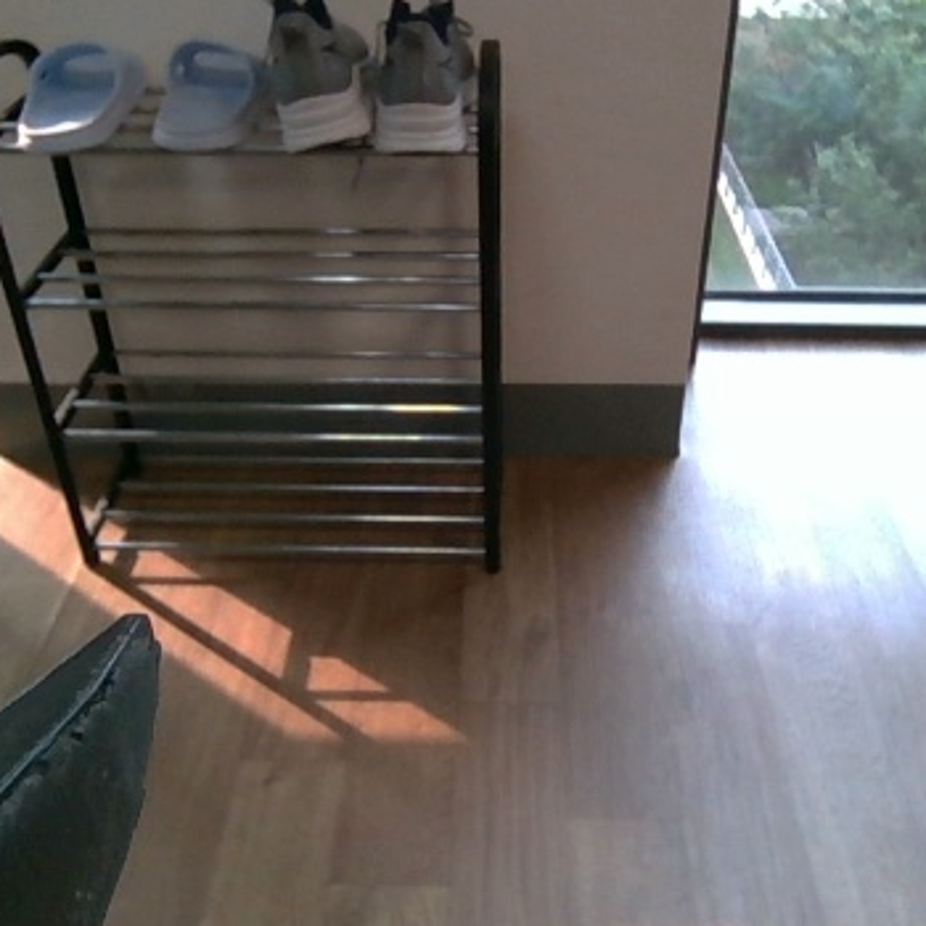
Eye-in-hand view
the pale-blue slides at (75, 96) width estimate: 9.8 centimeters
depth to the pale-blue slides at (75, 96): 101.4 centimeters
